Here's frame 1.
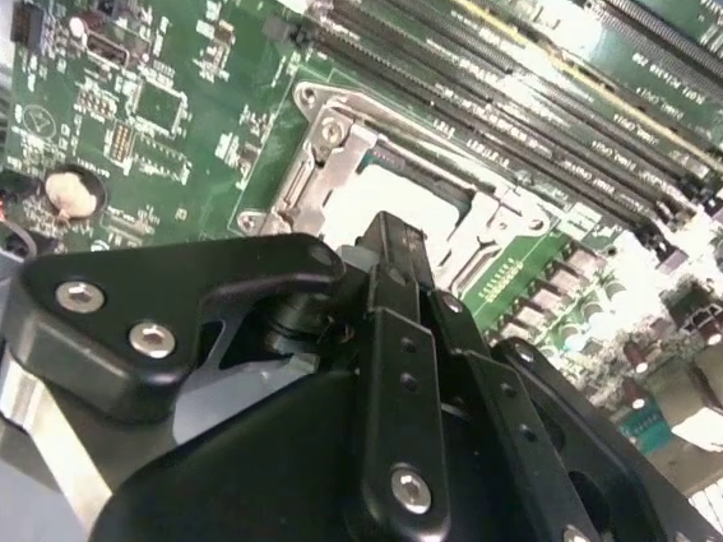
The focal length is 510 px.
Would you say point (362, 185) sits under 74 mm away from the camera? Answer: Nope.
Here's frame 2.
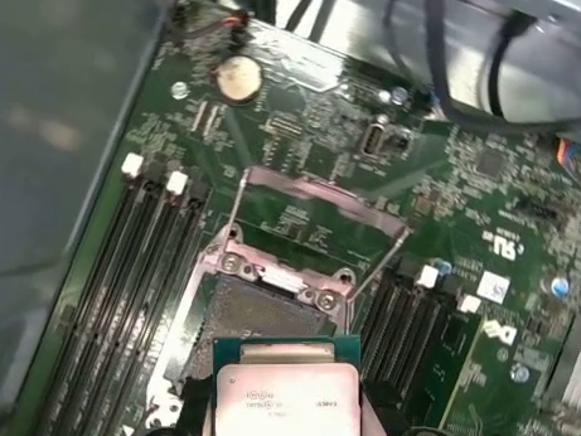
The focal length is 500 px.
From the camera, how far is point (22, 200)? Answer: Roughly 158 mm.
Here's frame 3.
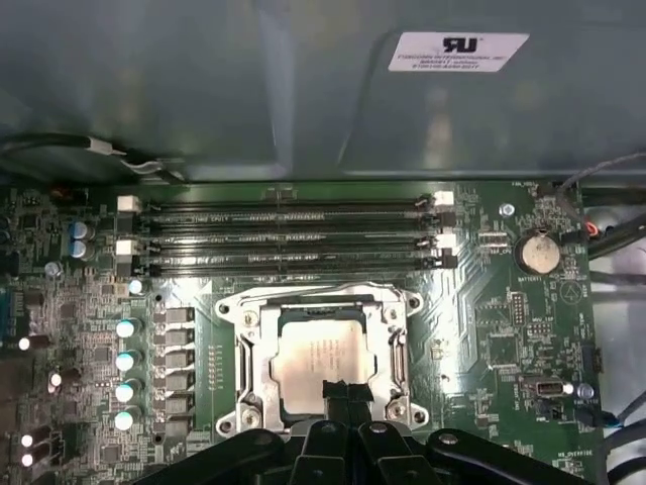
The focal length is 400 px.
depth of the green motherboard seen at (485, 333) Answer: Roughly 206 mm.
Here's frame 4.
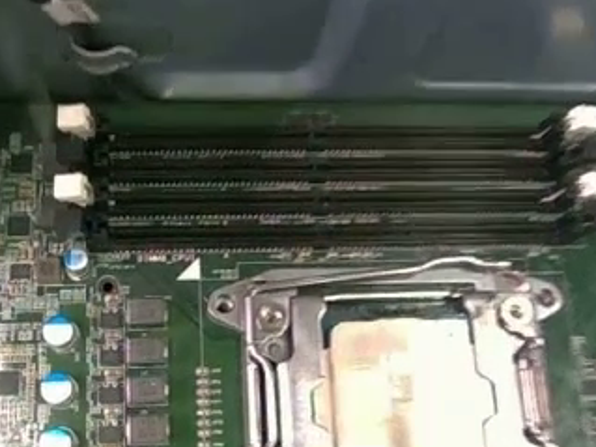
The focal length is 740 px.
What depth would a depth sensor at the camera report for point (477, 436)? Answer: Roughly 202 mm.
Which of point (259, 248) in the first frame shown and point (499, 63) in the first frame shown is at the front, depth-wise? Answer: Point (259, 248) in the first frame shown.
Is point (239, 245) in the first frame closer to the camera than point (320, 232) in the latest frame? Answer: Yep.
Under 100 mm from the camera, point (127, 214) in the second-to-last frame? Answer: Nope.
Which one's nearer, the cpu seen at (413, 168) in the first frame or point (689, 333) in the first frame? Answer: The cpu seen at (413, 168) in the first frame.
